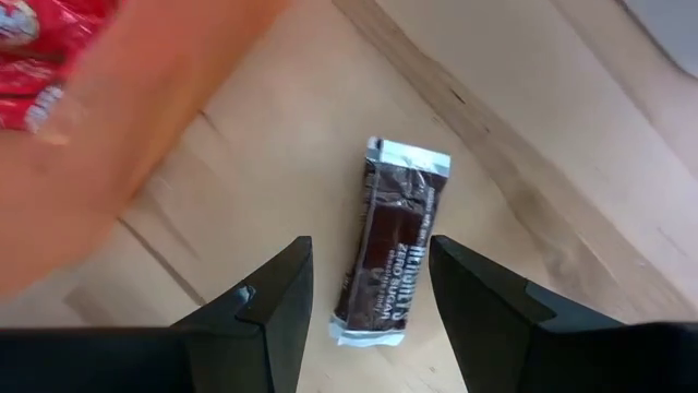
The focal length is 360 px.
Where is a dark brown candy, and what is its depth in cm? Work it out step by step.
Pixel: (392, 237)
Edges: (370, 345), (411, 145)
Size in pixels = sqrt((411 - 370)^2 + (345 - 145)^2) = 204 px
Real size ≈ 7.5 cm
Distance = focal length * real size / size in pixels = 360 * 7.5 / 204 = 13.2 cm
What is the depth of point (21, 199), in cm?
8.0
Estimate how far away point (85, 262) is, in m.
0.146
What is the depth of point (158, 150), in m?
0.127
